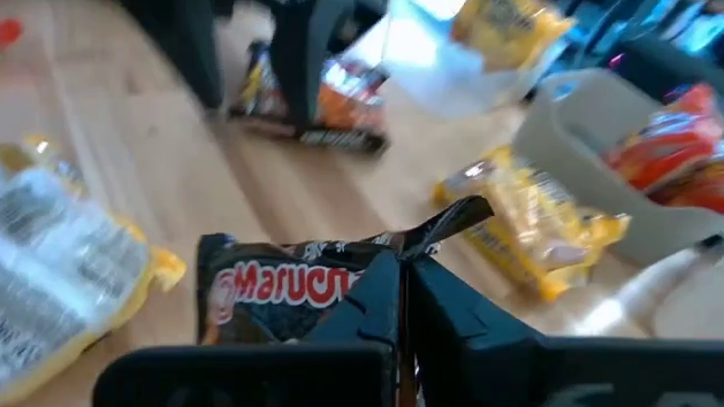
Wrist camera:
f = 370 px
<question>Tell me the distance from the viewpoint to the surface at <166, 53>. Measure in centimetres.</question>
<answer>Roughly 15.8 centimetres from the viewpoint.</answer>
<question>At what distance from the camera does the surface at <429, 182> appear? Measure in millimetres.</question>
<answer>336 millimetres.</answer>
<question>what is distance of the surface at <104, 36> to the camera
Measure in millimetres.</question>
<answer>354 millimetres.</answer>
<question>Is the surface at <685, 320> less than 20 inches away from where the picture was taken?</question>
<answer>Yes.</answer>
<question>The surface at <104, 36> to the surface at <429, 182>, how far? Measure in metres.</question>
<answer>About 0.335 metres apart.</answer>
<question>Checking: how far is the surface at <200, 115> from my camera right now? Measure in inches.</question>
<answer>I'd estimate 12.4 inches.</answer>
